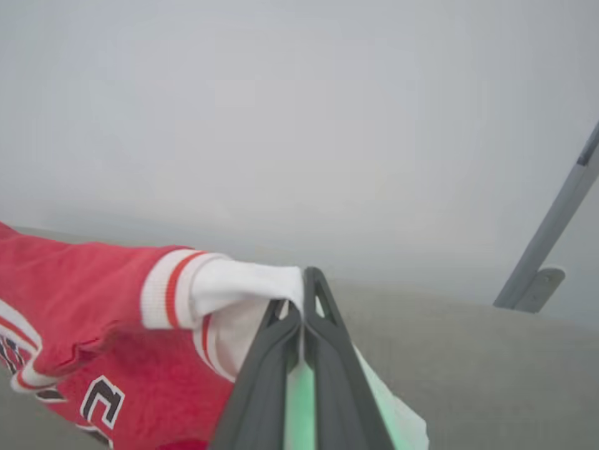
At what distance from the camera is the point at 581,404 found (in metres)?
0.274

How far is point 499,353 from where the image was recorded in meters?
0.317

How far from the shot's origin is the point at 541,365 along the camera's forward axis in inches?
12.02

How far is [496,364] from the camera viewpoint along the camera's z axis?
308 millimetres

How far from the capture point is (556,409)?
0.890 ft

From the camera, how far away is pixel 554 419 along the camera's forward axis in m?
0.265

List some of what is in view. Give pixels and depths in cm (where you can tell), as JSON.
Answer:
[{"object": "garment", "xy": [83, 280]}, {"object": "grey bench", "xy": [488, 374], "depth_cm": 30.0}]
